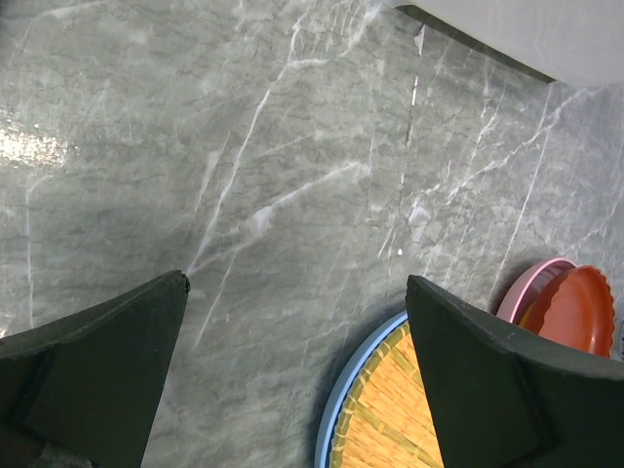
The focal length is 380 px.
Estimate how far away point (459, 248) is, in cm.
33.8
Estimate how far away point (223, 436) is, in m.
0.223
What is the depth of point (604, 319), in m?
0.427
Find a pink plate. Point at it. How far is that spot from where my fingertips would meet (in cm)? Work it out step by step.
Where the fingertips would meet: pixel (295, 281), depth ≈ 14.9 cm
Pink plate: pixel (531, 290), depth ≈ 35.9 cm
Ahead = object depth − fingertip depth = 35.9 − 14.9 = 21.0 cm
Right of the fingertips ≈ 21.6 cm
Down from the fingertips ≈ 3.3 cm
Straight-line distance = √(ahead² + right² + down²) = √(21.0² + 21.6² + 3.3²) = 30.3 cm
